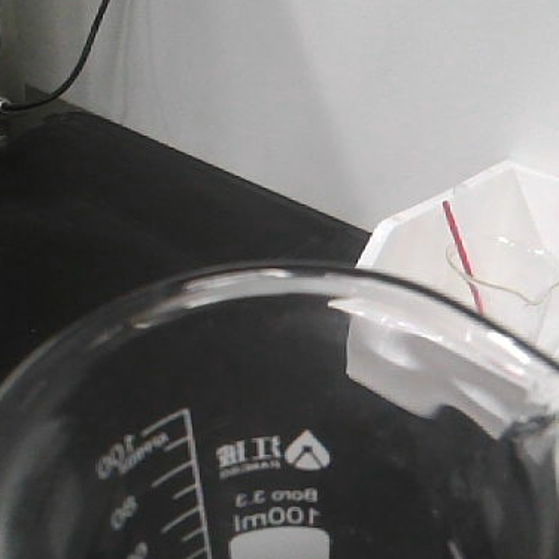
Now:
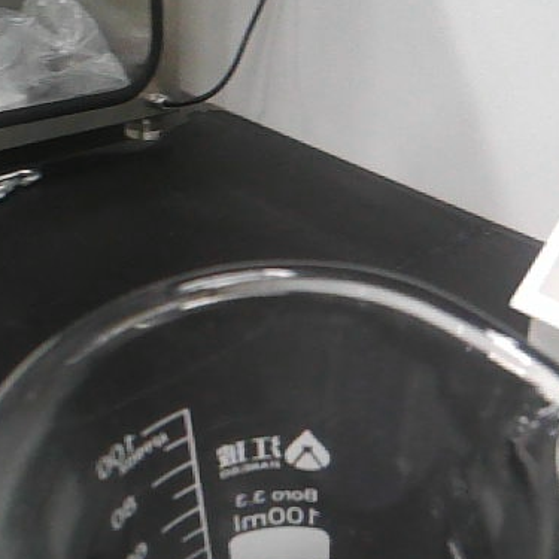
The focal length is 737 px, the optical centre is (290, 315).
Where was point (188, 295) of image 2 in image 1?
moved
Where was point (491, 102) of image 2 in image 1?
[338, 99]
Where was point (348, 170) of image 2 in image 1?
[207, 173]
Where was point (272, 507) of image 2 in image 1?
moved
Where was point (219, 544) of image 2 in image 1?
moved
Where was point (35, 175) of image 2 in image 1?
out of view
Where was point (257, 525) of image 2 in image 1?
moved
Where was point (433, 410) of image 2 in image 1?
moved
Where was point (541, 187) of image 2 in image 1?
[393, 186]
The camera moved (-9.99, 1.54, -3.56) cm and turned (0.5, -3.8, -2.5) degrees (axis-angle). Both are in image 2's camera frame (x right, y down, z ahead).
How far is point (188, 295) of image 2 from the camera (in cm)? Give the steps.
In image 1: it moved, so can't triangulate
Estimated depth ≈ 11.0 cm
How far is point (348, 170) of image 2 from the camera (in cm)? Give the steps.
In image 1: (207, 173)
Lens distortion: small
With the camera's turn undone = (207, 173) rotated by (-0.5, 3.8, 2.5) degrees = (262, 178)
Parallax in x = 262 - 348 = -86 px
Pixels from centre = 262 - 290 = -28 px
Depth = (focal length · move right - pixels from centre · move ahead) / parallax = (737 · (-9.99) - (-28) · (-3.56)) / (-86) = (-7362.63 - 99.68) / (-86) = -7462.31 / (-86) = 86.8 cm
